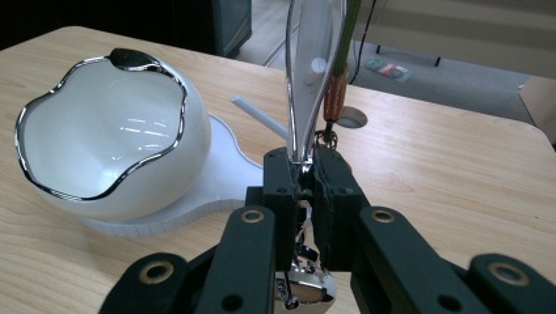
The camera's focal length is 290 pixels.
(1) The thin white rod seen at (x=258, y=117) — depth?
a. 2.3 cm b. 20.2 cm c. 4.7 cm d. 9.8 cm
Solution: b
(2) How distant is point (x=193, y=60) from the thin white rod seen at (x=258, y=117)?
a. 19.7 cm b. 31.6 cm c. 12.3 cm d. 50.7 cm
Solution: b
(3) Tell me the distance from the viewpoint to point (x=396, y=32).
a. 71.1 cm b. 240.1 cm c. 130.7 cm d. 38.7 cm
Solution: c
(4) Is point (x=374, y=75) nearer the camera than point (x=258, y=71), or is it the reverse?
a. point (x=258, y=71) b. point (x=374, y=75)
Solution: a
